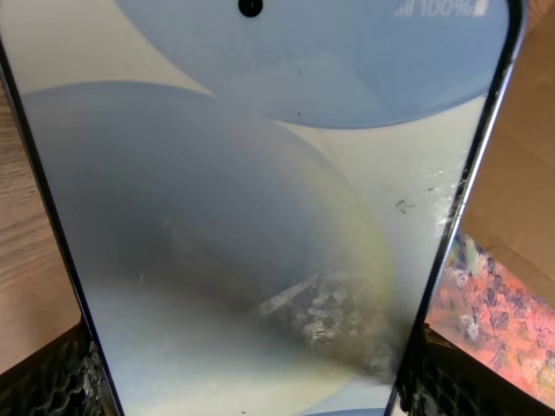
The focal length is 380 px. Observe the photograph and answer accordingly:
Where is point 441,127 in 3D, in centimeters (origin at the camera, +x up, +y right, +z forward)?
(1.4, 2.8, 6.5)

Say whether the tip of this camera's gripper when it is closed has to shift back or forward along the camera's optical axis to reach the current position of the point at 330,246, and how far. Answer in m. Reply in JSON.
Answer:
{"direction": "back", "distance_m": 0.019}

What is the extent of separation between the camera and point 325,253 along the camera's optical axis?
7.7cm

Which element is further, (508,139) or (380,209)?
(508,139)

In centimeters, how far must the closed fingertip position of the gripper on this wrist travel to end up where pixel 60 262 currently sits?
18.1

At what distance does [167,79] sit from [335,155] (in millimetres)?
31

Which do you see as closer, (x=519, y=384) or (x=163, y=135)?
(x=163, y=135)

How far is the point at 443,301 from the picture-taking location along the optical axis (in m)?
0.976

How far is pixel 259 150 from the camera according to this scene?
0.066m

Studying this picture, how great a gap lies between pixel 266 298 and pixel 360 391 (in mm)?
38

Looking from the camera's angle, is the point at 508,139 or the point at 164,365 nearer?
the point at 164,365

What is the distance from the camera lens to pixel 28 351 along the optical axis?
0.273 meters

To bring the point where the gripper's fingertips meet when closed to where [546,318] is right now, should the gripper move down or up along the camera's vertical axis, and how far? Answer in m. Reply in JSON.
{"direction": "down", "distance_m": 0.203}

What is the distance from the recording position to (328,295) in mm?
82

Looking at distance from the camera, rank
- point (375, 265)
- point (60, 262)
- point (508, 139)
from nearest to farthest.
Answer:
point (375, 265), point (60, 262), point (508, 139)

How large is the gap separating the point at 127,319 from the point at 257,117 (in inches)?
2.08

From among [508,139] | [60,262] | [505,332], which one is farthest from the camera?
[505,332]

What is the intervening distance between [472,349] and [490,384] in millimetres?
1063

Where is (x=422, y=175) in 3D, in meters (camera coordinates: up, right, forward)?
(0.006, 0.026, 0.070)

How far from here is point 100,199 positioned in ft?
0.224

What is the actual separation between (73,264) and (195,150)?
1.40 inches

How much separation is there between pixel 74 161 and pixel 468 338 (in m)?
1.091

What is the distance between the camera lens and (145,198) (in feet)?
0.227

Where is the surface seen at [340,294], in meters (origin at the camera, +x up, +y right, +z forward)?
(-0.019, 0.014, 0.082)

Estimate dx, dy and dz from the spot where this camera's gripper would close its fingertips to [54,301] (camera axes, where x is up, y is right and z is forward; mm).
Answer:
(-30, -147, 154)

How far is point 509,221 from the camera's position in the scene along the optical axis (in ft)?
2.654

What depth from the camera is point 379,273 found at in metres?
0.080
